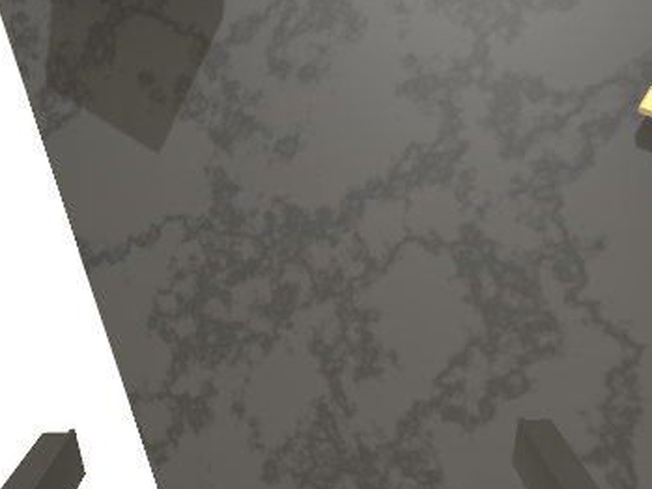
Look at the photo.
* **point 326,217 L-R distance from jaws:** right 0.8 centimeters
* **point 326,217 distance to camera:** 17.9 centimeters
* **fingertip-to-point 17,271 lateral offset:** left 12.9 centimeters
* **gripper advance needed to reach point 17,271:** 14.3 centimeters
